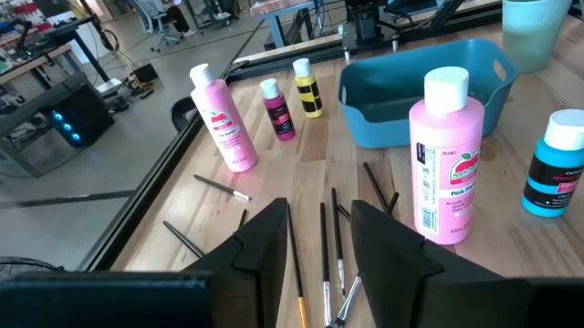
[request] How should I move — left/right, up/down — so the gripper aims at the clustered paintbrushes at [325, 243]?
(a) right: 23 mm and up: 129 mm
(b) left: 23 mm and up: 129 mm
(c) left: 23 mm and down: 129 mm
(d) right: 23 mm and down: 129 mm
[reply] (d)
[request] side-to-side offset of the upright pink bottle at [445, 157] from fingertips
(a) right: 100 mm
(b) left: 100 mm
[reply] (a)
